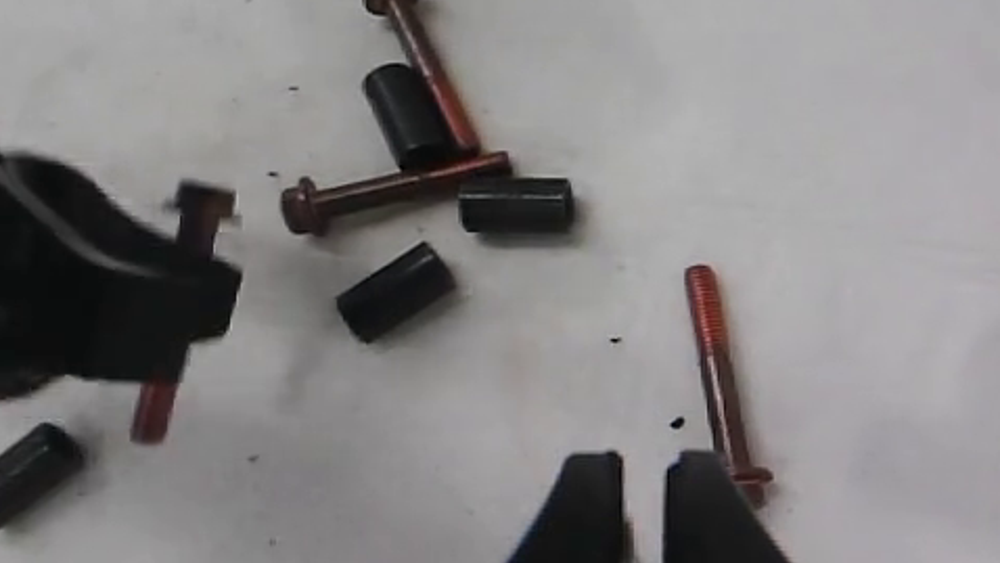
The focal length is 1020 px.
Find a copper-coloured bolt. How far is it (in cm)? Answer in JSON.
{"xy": [720, 388], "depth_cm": 30.5}
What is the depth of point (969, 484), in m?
0.295
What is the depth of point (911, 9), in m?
0.345
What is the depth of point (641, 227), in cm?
33.3
